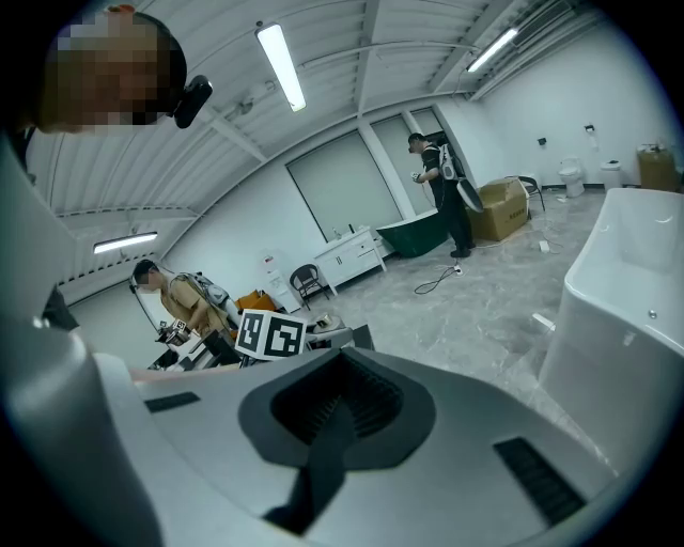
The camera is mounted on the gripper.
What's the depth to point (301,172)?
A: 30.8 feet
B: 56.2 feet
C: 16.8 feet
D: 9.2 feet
D

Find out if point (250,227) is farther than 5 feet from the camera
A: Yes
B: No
A

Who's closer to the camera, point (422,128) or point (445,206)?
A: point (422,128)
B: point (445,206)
B

